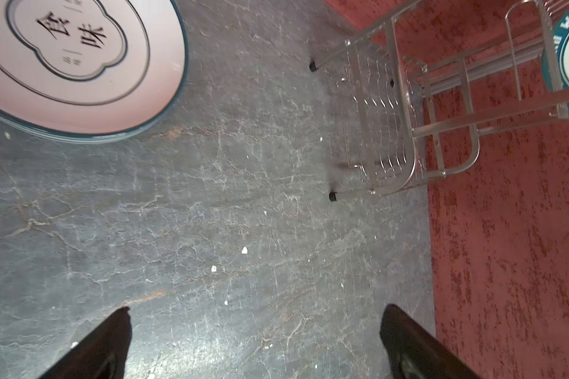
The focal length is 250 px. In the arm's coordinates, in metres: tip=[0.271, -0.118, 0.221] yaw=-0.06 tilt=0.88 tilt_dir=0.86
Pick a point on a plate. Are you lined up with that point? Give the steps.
Plate: pixel (55, 37)
Going straight down, the gripper lands at: (135, 261)
Offset right in the image ≈ -0.086 m
Offset up in the image ≈ 0.188 m
Image right, in the arm's axes = (cos(yaw), sin(yaw)) = (cos(-0.06), sin(-0.06)) = (0.998, -0.060)
Image up, in the arm's axes = (-sin(yaw), cos(yaw)) = (0.060, 0.998)
Move = offset right × image right + offset up × image up = -0.086 × (0.998, -0.060) + 0.188 × (0.060, 0.998) = (-0.075, 0.193) m
Goal = tip + move = (0.271, -0.118) + (-0.075, 0.193) = (0.196, 0.075) m
Distance to move = √((-0.075)² + 0.193²) = 0.207 m
Lined up (within 0.02 m)? 0.207 ≥ 0.02, so no
